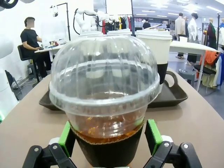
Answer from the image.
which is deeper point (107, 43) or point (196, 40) Point (196, 40) is more distant.
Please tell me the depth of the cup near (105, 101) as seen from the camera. Maybe 6.9 cm.
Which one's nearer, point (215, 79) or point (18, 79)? The closer one is point (215, 79).
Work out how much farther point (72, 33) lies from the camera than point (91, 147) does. Looks like 205.2 cm.
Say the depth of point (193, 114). It's 26.0 cm away.
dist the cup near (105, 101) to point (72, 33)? approx 242.8 cm
